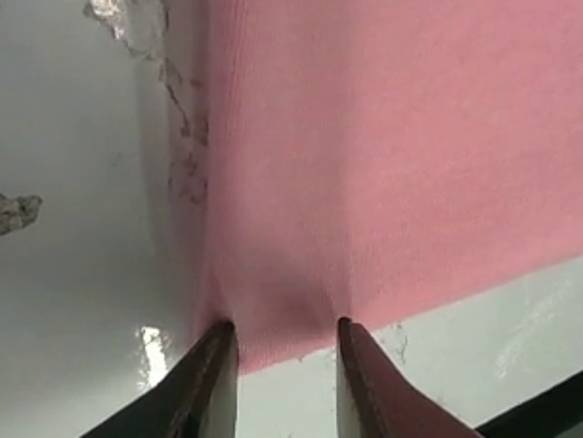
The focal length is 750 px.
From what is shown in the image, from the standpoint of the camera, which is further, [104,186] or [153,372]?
[153,372]

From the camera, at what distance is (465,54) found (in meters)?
0.14

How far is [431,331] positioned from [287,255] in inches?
2.73

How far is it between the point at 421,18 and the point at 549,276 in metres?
0.11

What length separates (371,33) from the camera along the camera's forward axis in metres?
0.13

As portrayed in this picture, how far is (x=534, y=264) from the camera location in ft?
0.65

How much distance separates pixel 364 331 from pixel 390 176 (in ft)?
0.11

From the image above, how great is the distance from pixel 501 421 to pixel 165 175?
0.628 ft

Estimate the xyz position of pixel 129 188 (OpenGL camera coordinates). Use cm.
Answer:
(-2.7, 0.5, -12.3)

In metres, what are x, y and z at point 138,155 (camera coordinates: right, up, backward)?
(-0.024, 0.010, -0.120)

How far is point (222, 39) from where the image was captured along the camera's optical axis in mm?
114

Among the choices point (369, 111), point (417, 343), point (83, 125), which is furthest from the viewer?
point (417, 343)

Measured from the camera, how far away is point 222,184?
0.427 ft

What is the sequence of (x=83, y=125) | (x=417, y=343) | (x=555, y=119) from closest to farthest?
1. (x=83, y=125)
2. (x=555, y=119)
3. (x=417, y=343)

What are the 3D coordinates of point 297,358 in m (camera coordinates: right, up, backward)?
(0.001, -0.033, -0.175)

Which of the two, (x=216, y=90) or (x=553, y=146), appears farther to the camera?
(x=553, y=146)

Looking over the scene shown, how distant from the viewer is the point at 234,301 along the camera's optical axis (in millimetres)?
147

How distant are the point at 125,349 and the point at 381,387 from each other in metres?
0.06

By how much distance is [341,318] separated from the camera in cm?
15.9

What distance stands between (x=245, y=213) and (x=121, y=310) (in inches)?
1.14

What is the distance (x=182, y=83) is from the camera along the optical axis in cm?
11.7

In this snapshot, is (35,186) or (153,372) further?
(153,372)

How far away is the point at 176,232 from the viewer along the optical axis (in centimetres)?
13.3
